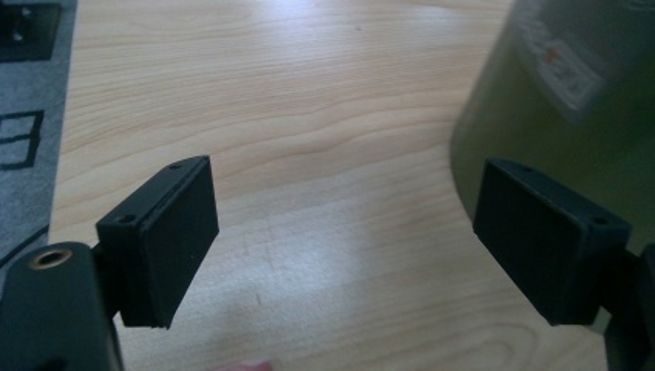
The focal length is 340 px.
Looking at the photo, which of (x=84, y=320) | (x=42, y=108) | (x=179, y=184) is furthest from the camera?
(x=42, y=108)

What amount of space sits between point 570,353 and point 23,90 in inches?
49.99

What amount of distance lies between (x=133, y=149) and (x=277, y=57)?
101 mm

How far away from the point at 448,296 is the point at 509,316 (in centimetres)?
2.6

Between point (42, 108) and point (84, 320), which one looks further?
point (42, 108)

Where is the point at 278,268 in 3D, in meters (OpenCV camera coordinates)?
(-0.020, 0.035, 0.141)

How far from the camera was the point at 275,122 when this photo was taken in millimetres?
183

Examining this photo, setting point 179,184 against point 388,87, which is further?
point 388,87

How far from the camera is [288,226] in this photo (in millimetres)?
151

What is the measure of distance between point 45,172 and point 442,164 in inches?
38.01

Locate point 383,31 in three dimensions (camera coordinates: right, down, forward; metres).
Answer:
(0.042, -0.110, 0.239)

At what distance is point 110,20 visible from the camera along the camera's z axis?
21.3 cm

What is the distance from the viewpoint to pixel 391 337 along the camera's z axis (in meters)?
0.131

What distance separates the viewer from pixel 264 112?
0.186 m

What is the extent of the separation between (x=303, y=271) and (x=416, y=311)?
0.162ft

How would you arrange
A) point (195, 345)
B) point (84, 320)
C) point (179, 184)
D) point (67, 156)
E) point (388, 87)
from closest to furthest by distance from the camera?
point (84, 320), point (179, 184), point (195, 345), point (67, 156), point (388, 87)

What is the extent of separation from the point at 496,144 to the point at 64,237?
7.24 inches

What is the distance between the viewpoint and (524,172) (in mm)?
90

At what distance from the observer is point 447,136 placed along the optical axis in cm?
19.1

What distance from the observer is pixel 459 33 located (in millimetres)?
248

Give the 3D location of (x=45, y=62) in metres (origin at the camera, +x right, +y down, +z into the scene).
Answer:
(-0.833, -0.363, 0.986)

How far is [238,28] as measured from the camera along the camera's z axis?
223mm
